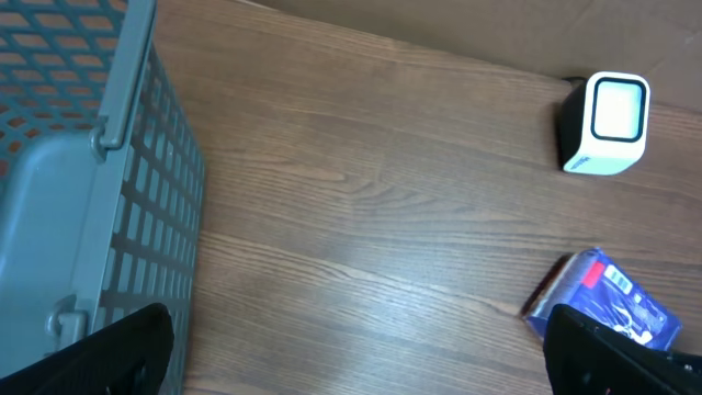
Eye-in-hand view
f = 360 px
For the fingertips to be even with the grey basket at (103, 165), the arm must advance 12.5 centimeters.
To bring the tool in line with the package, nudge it right.
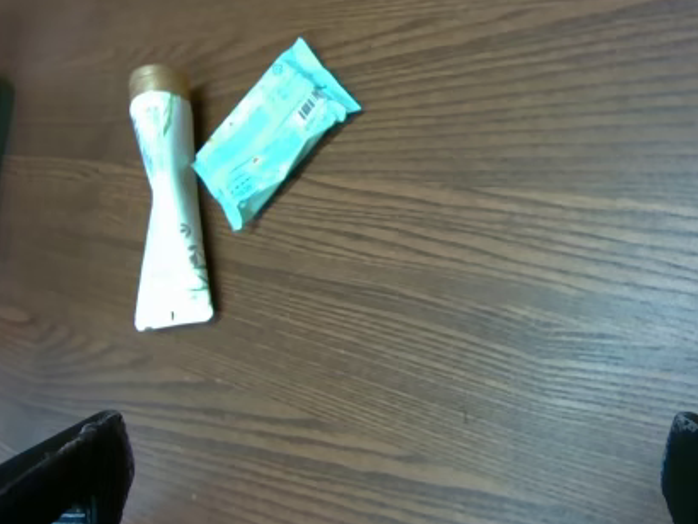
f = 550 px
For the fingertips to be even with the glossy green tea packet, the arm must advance 33.4 centimeters.
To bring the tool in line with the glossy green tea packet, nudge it left.
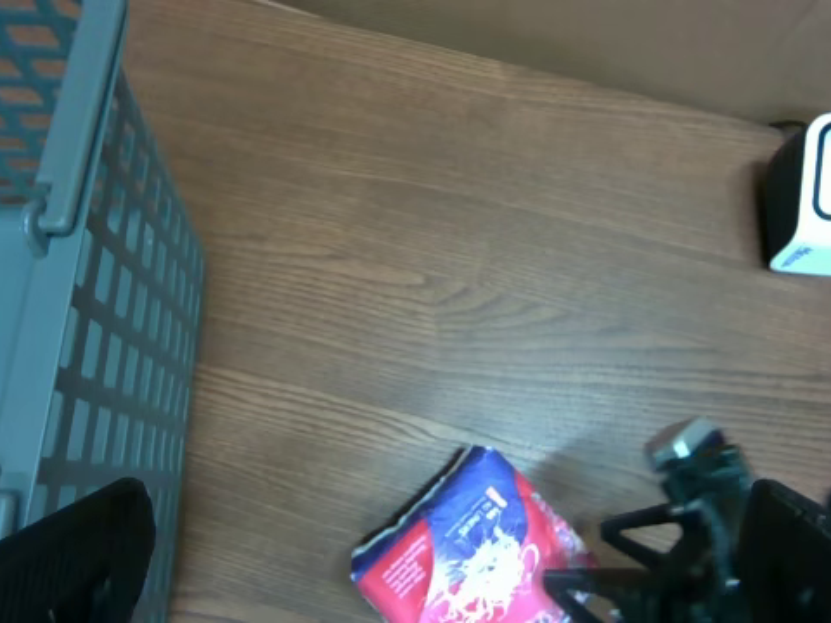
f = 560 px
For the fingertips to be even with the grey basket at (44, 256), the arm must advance 12.5 centimeters.
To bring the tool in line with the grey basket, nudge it left.
